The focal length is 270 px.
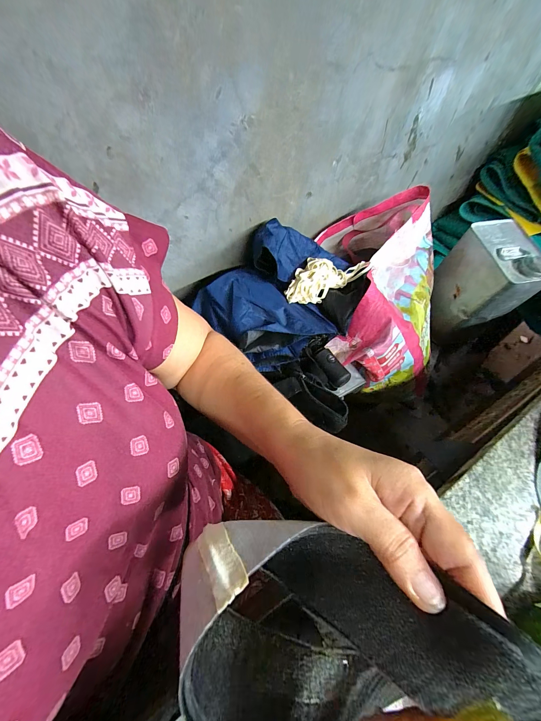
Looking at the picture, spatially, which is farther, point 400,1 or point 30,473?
point 400,1

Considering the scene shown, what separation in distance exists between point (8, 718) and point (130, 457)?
135 millimetres

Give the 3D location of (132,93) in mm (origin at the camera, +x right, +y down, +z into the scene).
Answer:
(-142, -275, 275)

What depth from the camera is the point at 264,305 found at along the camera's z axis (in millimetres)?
432

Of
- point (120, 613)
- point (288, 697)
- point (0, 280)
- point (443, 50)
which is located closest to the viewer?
point (0, 280)

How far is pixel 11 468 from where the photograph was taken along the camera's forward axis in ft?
0.43

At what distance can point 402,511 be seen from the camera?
143mm

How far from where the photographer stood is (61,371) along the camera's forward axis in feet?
0.48

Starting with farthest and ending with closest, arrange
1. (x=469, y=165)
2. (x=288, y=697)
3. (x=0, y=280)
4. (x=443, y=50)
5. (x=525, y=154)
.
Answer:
(x=469, y=165) > (x=525, y=154) > (x=443, y=50) > (x=288, y=697) > (x=0, y=280)

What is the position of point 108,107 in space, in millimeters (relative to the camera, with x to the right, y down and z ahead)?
(-166, -259, 273)

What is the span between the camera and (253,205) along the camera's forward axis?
444 millimetres

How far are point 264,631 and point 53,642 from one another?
0.420ft

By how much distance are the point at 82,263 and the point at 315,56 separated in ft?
1.26

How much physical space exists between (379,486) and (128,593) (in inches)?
9.44

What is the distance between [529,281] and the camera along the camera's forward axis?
47.4 centimetres

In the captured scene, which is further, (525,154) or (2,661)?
(525,154)

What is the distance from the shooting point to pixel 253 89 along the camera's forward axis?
0.32 m

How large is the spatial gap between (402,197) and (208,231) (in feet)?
1.22

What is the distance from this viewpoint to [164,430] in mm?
213

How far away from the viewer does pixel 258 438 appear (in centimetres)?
22.6

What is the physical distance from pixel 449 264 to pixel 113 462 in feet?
2.28

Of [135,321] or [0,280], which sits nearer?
[0,280]

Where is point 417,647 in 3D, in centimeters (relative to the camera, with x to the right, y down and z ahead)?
(6.6, 12.9, 12.0)
